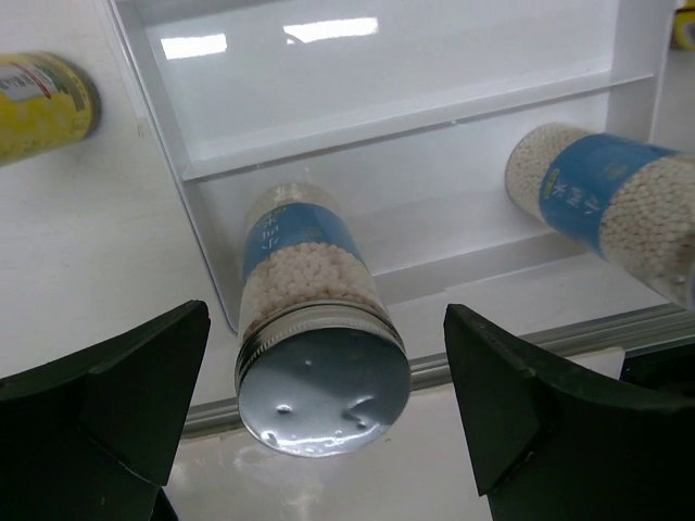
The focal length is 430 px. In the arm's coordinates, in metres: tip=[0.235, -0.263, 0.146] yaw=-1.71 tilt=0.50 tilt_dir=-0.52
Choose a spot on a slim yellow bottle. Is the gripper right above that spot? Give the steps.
Slim yellow bottle: pixel (49, 100)
Spot straight below the gripper: (323, 312)
Gap right in the image ≈ -0.103 m
Gap up in the image ≈ 0.067 m
Image right, in the arm's axes = (cos(yaw), sin(yaw)) = (cos(-1.71), sin(-1.71)) = (-0.139, -0.990)
Image up, in the arm's axes = (-sin(yaw), cos(yaw)) = (0.990, -0.139)
Move = gap right * image right + gap up * image up = -0.103 * (-0.139, -0.990) + 0.067 * (0.990, -0.139) = (0.081, 0.093) m
Goal = tip + move = (0.235, -0.263) + (0.081, 0.093) = (0.316, -0.170) m
Distance to move = sqrt(0.081^2 + 0.093^2) = 0.123 m
Lined up (within 0.02 m)? 0.123 >= 0.02, so no
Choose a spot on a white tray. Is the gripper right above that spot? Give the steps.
White tray: pixel (396, 105)
Spot straight below the gripper: (323, 312)
Gap right in the image ≈ 0.062 m
Gap up in the image ≈ 0.060 m
Image right, in the arm's axes = (cos(yaw), sin(yaw)) = (cos(-1.71), sin(-1.71)) = (-0.139, -0.990)
Image up, in the arm's axes = (-sin(yaw), cos(yaw)) = (0.990, -0.139)
Move = gap right * image right + gap up * image up = 0.062 * (-0.139, -0.990) + 0.060 * (0.990, -0.139) = (0.051, -0.070) m
Goal = tip + move = (0.235, -0.263) + (0.051, -0.070) = (0.286, -0.333) m
Distance to move = sqrt(0.051^2 + (-0.070)^2) = 0.087 m
Lined up (within 0.02 m)? 0.087 >= 0.02, so no
